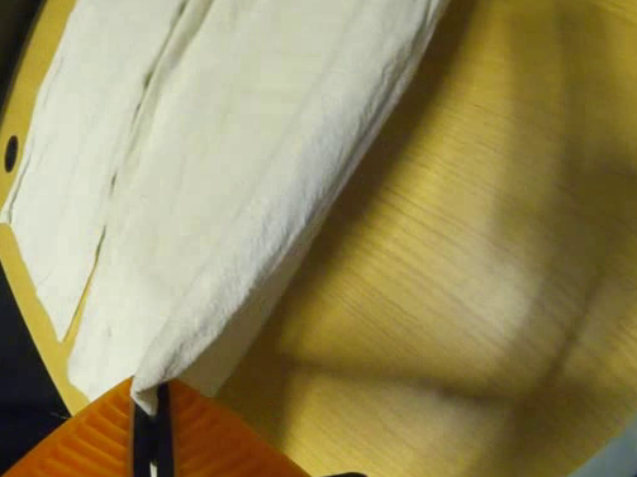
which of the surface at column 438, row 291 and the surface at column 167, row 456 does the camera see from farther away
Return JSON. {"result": "surface at column 438, row 291"}
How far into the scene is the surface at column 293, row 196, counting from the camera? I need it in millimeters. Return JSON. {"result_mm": 138}
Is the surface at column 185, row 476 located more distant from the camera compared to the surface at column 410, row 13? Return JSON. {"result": false}
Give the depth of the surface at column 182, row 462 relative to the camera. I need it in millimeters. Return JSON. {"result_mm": 82}
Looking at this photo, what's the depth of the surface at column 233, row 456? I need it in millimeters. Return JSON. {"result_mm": 88}
